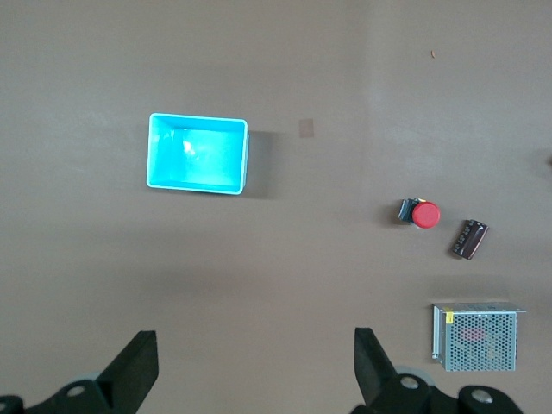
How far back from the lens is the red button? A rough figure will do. 47 centimeters
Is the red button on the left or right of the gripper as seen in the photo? right
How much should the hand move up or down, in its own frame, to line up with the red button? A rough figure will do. 3 centimeters up
